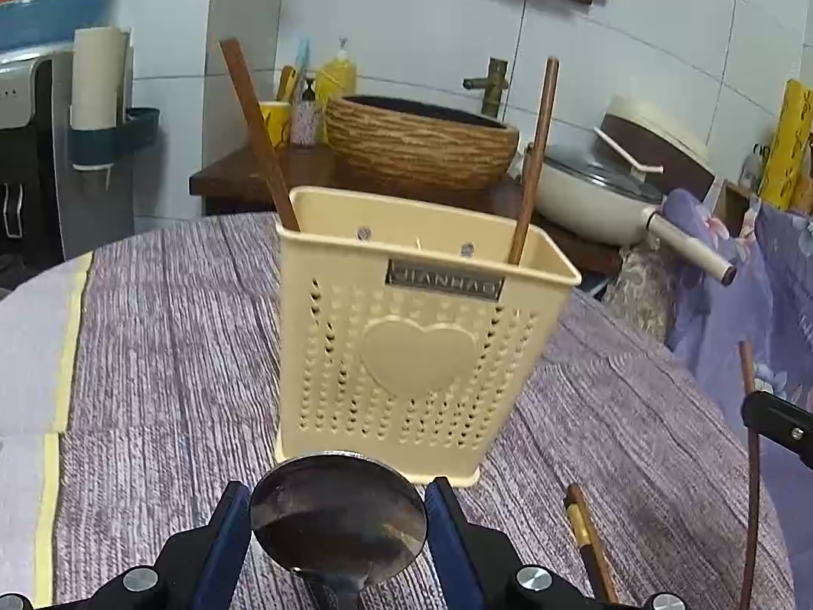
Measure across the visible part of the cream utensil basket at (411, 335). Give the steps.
Real size ≈ 12.9 cm
Opposite edges: (279, 319), (535, 361)
Apparent size = √((535 − 279)² + (361 − 319)²) = 259 px
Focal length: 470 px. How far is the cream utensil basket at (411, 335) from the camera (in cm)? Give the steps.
Distance from the camera = focal length × real size / apparent size = 470 × 12.9 / 259 = 23.4 cm
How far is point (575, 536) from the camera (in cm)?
26.5
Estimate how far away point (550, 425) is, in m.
0.346
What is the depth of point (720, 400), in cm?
67.9
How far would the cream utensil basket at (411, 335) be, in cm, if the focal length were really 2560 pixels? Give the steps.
Distance from the camera = focal length × real size / apparent size = 2560 × 12.9 / 259 = 127.5 cm
